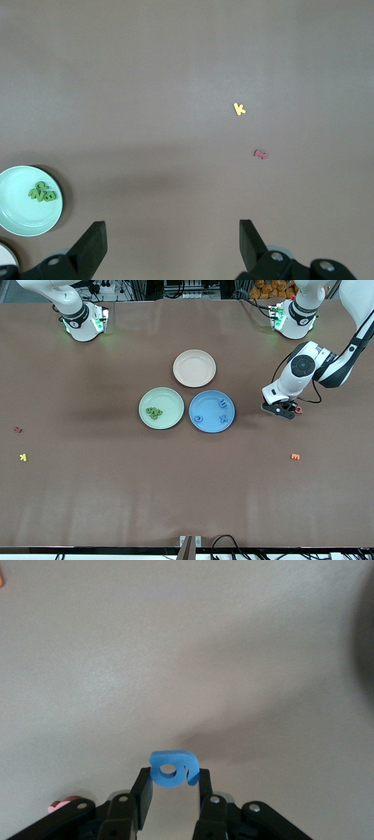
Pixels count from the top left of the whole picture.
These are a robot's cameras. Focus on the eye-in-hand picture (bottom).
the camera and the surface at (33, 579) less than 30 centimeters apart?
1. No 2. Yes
2
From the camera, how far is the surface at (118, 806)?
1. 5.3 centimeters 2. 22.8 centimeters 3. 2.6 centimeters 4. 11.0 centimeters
4
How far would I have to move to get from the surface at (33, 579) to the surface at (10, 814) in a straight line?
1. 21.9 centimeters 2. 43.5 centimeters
1
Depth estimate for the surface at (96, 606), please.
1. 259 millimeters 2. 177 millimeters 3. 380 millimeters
2
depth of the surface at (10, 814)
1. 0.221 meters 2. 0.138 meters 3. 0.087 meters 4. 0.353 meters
1
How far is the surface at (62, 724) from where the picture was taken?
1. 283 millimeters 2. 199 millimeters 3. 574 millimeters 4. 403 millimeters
2
